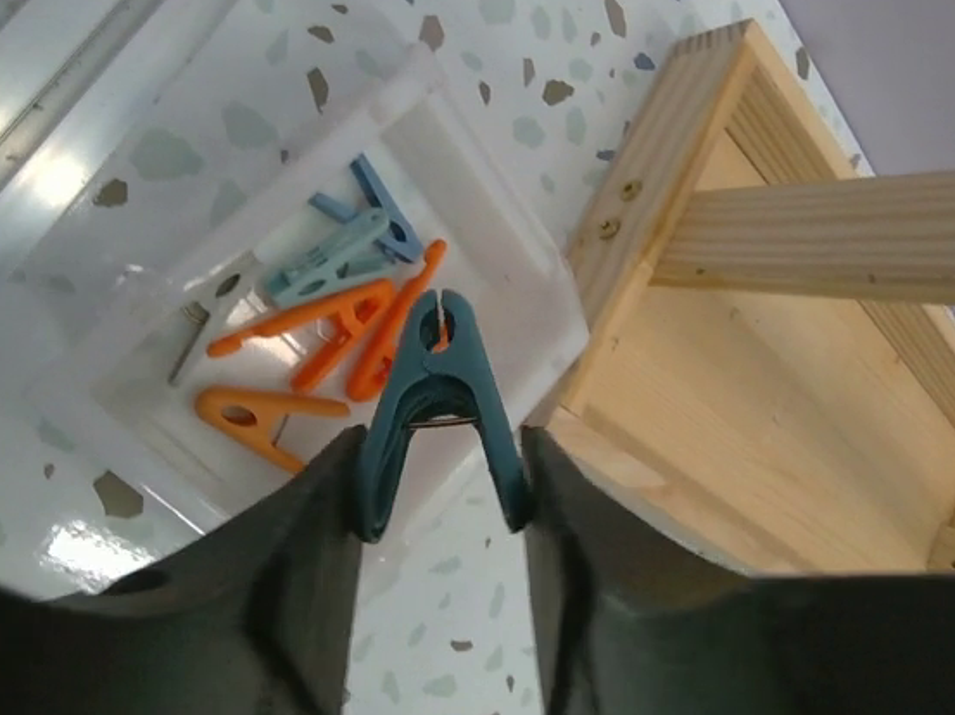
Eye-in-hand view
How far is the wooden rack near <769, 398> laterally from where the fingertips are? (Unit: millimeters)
Approximately 202 mm to the right.
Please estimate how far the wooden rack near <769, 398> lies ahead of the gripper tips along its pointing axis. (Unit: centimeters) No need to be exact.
Approx. 18 cm.
